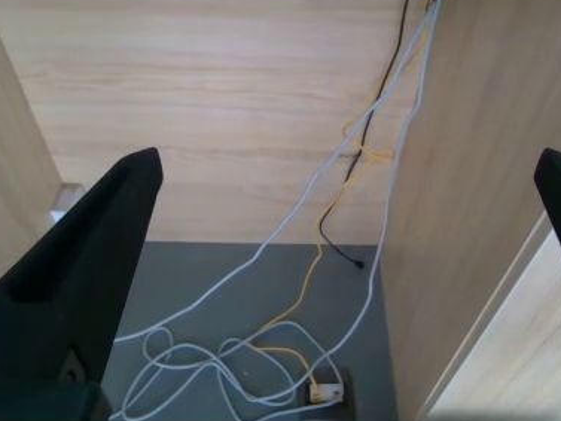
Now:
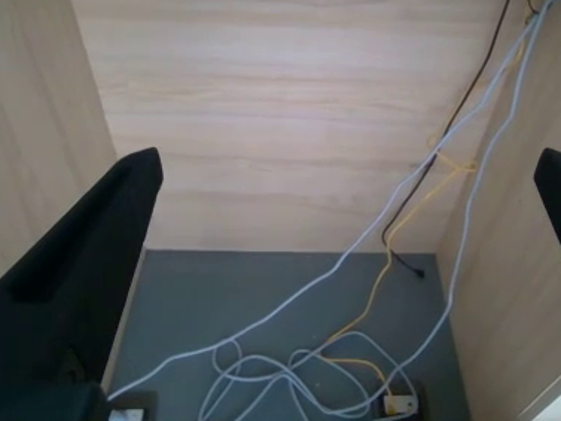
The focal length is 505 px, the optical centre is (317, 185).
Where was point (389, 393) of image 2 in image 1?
[312, 381]
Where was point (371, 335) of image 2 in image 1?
[303, 324]
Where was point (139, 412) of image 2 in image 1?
hidden
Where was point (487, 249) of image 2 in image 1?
[407, 238]
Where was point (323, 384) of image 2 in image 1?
[251, 372]
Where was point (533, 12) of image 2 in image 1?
out of view
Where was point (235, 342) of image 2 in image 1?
[167, 330]
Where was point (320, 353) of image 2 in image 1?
[251, 342]
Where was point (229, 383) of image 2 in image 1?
[158, 370]
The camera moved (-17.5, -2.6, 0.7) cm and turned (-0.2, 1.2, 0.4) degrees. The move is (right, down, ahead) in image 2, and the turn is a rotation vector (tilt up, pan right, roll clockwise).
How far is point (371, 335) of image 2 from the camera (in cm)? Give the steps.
In image 1: (303, 324)
Lens distortion: small
Without the rotation = (303, 324) rotated by (0.2, -1.2, -0.4) degrees = (293, 322)
Shift in x = 293 − 371 = -78 px
Pixels from centre = 293 − 317 = -24 px
Depth = (focal length × move right − pixels from centre × move ahead) ÷ shift = (505 × (-17.5) − (-24) × 0.7) ÷ (-78) = (-8837.5 − (-16.8)) ÷ (-78) = -8820.7 ÷ (-78) = 113.1 cm
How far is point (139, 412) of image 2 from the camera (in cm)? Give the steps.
In image 1: hidden, so can't triangulate
Estimated depth ≈ 102.6 cm
